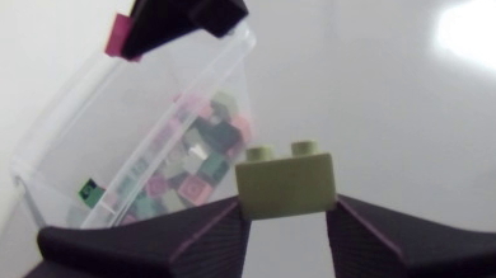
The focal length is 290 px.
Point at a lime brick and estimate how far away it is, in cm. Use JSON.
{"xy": [289, 182], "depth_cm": 9.6}
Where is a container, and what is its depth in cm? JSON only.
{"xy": [60, 164], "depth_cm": 26.4}
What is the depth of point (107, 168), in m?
0.338
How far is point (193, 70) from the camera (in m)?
0.384
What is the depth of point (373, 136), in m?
0.385
